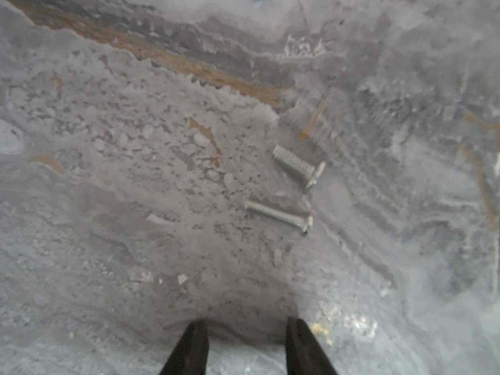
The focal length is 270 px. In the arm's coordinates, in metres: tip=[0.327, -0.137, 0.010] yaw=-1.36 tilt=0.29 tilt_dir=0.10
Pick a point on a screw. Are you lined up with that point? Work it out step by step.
Screw: at (301, 222)
Where the gripper would land: (247, 330)
Offset right in the image ~ 0.018 m
Offset up in the image ~ 0.038 m
Image right, in the arm's axes = (cos(yaw), sin(yaw)) = (cos(-1.36), sin(-1.36)) = (0.209, -0.978)
Image up, in the arm's axes = (-sin(yaw), cos(yaw)) = (0.978, 0.209)
Move = offset right * image right + offset up * image up = 0.018 * (0.209, -0.978) + 0.038 * (0.978, 0.209) = (0.041, -0.010) m
Goal = tip + move = (0.327, -0.137) + (0.041, -0.010) = (0.368, -0.147) m
Distance to move = sqrt(0.041**2 + (-0.010)**2) = 0.042 m
Lined up (within 0.02 m)? 0.042 >= 0.02, so no
